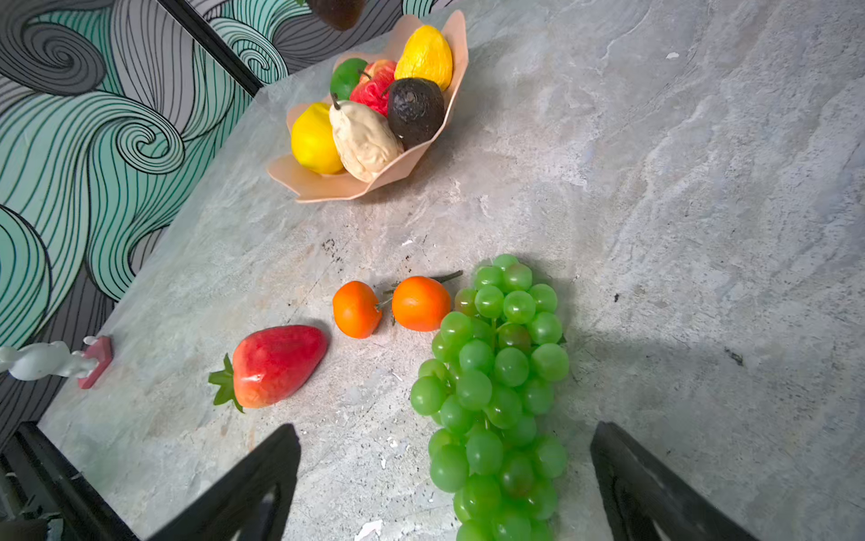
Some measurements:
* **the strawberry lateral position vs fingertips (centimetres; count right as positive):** -13.1
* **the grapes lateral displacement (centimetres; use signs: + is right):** 2.8
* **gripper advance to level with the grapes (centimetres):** 5.3
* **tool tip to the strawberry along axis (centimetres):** 12.1
